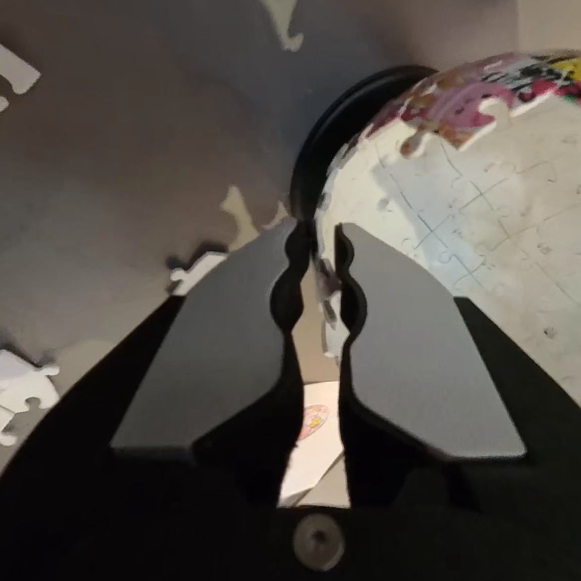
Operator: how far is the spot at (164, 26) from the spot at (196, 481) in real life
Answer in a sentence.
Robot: In the real scene, the spot at (196, 481) and the spot at (164, 26) are separated by 11.3 cm, point to point.
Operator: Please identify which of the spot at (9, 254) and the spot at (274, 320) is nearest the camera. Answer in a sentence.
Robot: From the camera's viewpoint, the closer of the spot at (9, 254) and the spot at (274, 320) is the spot at (274, 320).
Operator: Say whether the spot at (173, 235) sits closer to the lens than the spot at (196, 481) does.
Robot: Nope
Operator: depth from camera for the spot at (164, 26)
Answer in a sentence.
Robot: The distance from the camera to the spot at (164, 26) is 11.0 cm.
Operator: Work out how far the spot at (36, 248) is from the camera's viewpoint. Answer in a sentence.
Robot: Seen from the camera, the spot at (36, 248) lies at a depth of 13.9 cm.
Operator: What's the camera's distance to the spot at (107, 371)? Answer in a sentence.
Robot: Measured from the camera, the spot at (107, 371) is 8.0 cm away.
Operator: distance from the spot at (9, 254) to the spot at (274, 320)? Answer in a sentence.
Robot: distance from the spot at (9, 254) to the spot at (274, 320) is roughly 10.0 cm
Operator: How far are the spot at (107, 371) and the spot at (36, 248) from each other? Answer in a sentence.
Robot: The spot at (107, 371) and the spot at (36, 248) sit about 8.2 cm from each other.
